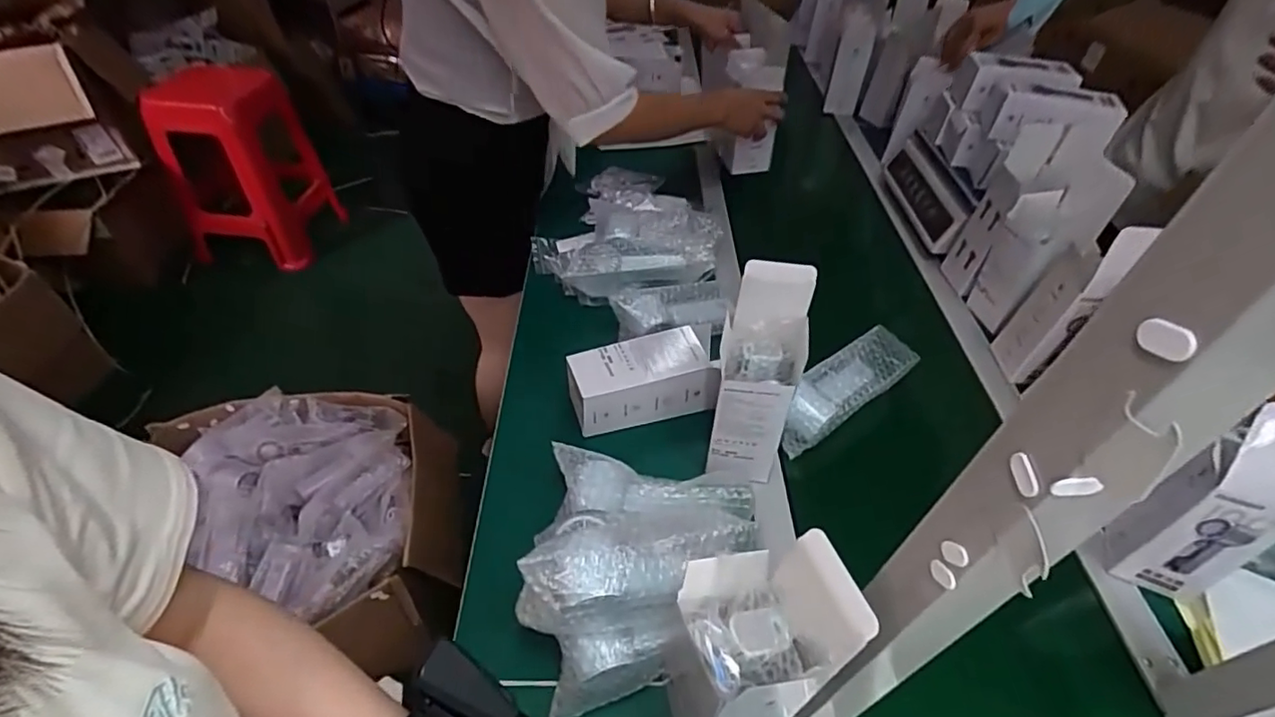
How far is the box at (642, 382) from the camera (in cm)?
71.9
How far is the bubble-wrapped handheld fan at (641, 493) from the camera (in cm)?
59.8
